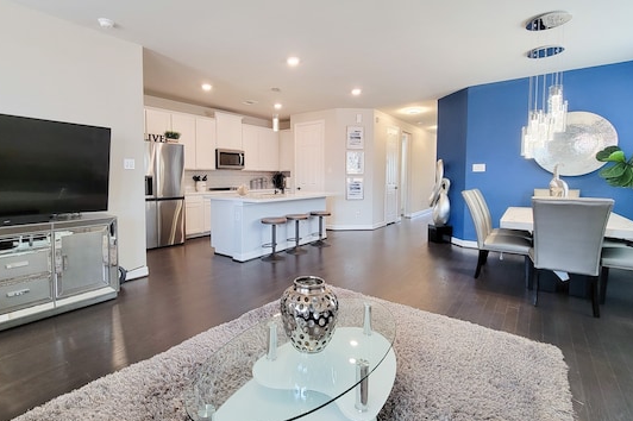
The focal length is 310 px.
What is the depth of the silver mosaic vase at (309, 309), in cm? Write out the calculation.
Edge pixels: (309, 275), (309, 353)
Physical size ≈ 35.3 cm
Size in pixels = 353 − 275 = 78 px
Distance from the camera = focal length × physical size / size in pixels = 310 × 35.3 / 78 = 140.3 cm
